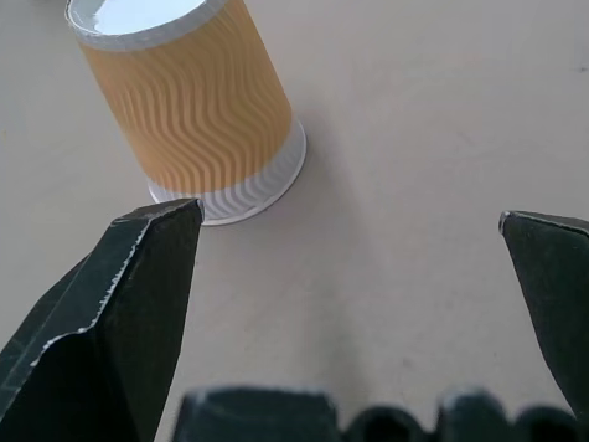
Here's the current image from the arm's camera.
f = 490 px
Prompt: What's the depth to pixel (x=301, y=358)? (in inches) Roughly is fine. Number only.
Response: 7

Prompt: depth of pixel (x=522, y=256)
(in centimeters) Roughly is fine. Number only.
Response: 9

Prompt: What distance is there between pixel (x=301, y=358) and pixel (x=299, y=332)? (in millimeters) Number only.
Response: 9

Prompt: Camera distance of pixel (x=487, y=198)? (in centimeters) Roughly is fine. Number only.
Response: 19

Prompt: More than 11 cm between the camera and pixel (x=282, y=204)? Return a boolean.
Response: true

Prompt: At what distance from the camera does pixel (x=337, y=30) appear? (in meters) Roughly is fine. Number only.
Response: 0.26

